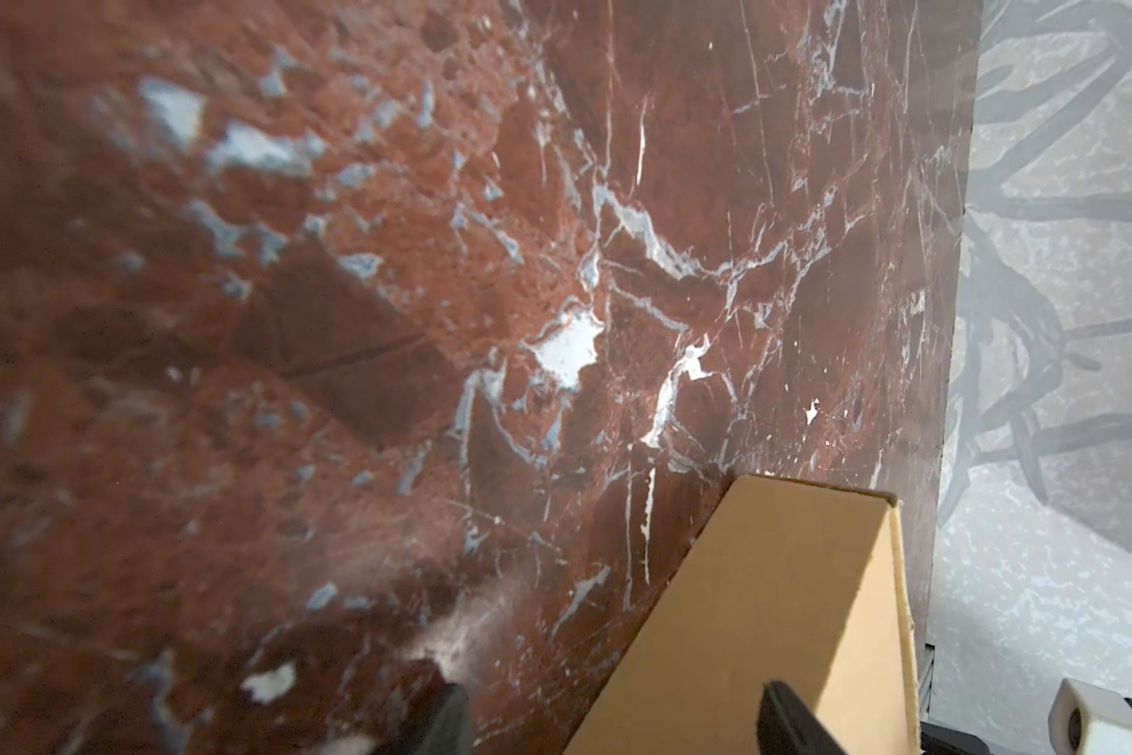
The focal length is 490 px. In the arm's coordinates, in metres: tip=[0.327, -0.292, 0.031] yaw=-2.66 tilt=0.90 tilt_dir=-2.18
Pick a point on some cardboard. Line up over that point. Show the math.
Cardboard: pixel (784, 601)
Where the gripper would land: (526, 665)
Error right in the image ~ 0.060 m
Error up in the image ~ 0.005 m
Image right, in the arm's axes = (cos(yaw), sin(yaw)) = (cos(-2.66), sin(-2.66)) = (-0.886, -0.463)
Image up, in the arm's axes = (-sin(yaw), cos(yaw)) = (0.463, -0.886)
Move = error right * image right + error up * image up = 0.060 * (-0.886, -0.463) + 0.005 * (0.463, -0.886) = (-0.051, -0.032) m
Target = tip + move = (0.327, -0.292) + (-0.051, -0.032) = (0.276, -0.324) m
Distance to move = sqrt((-0.051)**2 + (-0.032)**2) = 0.060 m
Already lined up (within 0.02 m)? 0.060 >= 0.02, so no
